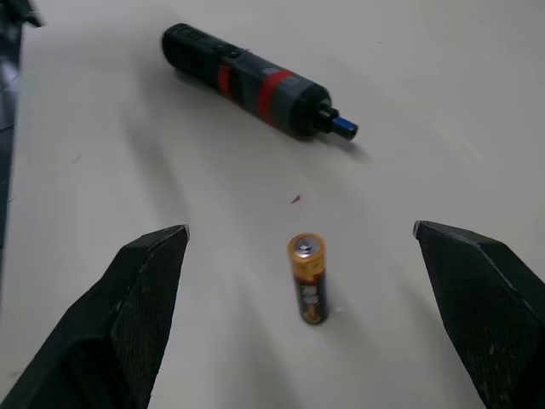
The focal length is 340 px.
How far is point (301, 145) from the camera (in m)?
0.221
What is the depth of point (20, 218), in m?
0.202
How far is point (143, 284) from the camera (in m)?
0.068
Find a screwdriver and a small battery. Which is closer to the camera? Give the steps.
Screwdriver: pixel (250, 78), depth: about 22.0 cm
Small battery: pixel (308, 278), depth: about 12.4 cm
Depths: 12.4 < 22.0
Answer: small battery
